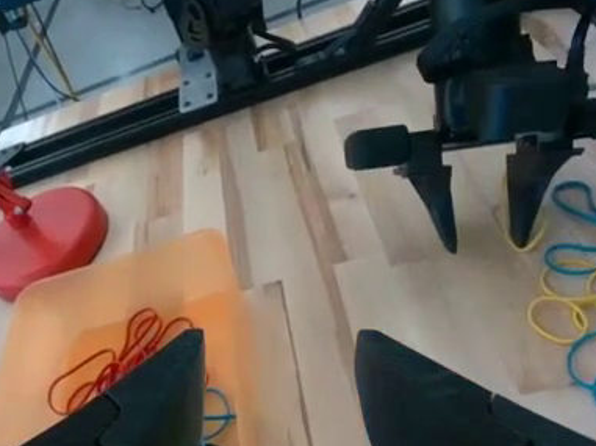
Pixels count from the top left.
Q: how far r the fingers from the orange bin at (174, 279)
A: 12.8 inches
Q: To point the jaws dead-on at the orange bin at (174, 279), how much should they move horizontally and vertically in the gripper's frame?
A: left by 2.5 inches and down by 4.1 inches
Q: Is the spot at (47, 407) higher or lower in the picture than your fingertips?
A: lower
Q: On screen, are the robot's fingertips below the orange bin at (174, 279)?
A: yes
